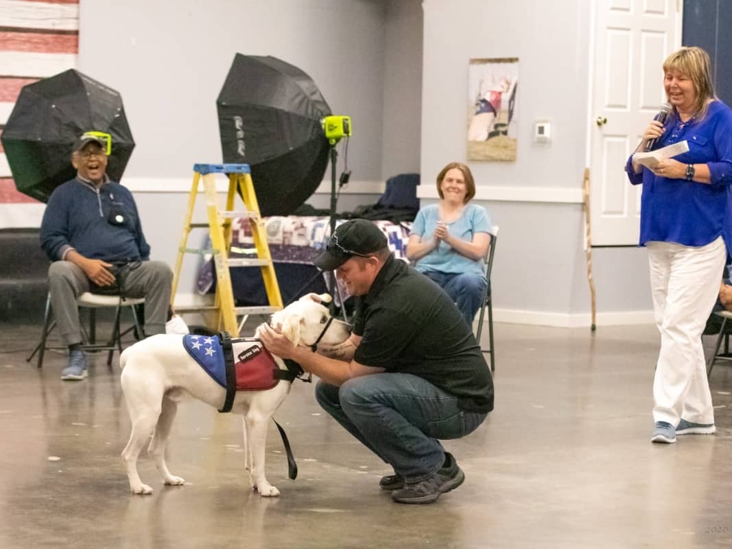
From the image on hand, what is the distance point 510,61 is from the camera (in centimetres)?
1547

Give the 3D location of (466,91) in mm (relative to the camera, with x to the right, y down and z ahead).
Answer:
(763, -1393, 15943)

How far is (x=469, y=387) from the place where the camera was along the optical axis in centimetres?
670

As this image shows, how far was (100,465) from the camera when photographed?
293 inches

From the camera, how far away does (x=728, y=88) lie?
15.1 metres

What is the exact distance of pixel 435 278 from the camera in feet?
37.1

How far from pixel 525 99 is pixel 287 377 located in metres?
9.02

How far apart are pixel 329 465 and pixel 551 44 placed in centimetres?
807

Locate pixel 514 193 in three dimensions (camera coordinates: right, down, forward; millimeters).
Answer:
(1096, -601, 15479)

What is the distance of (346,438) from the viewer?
333 inches

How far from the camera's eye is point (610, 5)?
49.3 ft

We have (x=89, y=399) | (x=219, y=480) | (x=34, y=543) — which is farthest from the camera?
(x=89, y=399)

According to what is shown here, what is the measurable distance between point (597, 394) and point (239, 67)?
135 inches

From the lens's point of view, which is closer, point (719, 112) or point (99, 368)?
point (719, 112)

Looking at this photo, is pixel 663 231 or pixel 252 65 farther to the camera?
pixel 252 65

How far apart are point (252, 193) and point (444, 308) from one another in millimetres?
5544

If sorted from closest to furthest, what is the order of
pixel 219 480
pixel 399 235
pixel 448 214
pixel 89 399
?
pixel 219 480, pixel 89 399, pixel 448 214, pixel 399 235

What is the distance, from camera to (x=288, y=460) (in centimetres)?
703

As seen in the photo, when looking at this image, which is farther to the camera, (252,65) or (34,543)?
(252,65)

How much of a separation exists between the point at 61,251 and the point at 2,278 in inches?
130

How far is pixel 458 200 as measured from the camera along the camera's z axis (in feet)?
37.3

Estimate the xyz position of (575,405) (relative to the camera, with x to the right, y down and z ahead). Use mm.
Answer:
(980, 615, 9802)

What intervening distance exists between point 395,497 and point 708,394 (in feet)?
8.08
